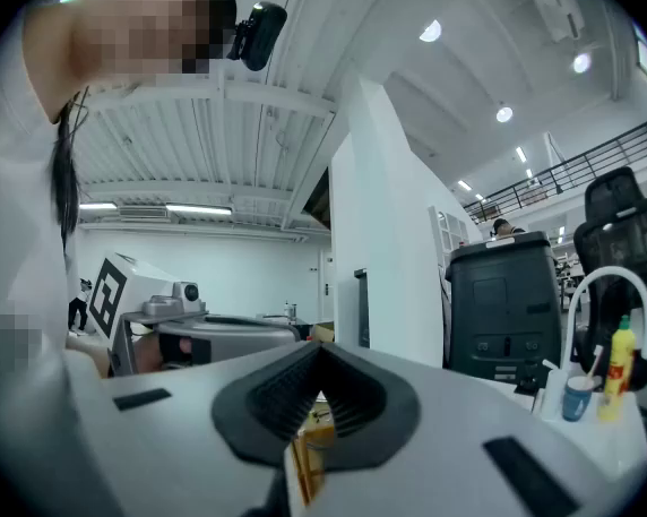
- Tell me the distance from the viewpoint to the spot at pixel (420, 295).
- 0.566 m, roughly.
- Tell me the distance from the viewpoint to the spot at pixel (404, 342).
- 0.510 m, roughly.
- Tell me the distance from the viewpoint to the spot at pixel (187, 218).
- 3.324 m, roughly.
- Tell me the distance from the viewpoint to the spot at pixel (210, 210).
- 2.490 m, roughly.
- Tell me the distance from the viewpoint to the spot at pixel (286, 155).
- 2.060 m, roughly.
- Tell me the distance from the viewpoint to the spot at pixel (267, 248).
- 4.007 m, roughly.
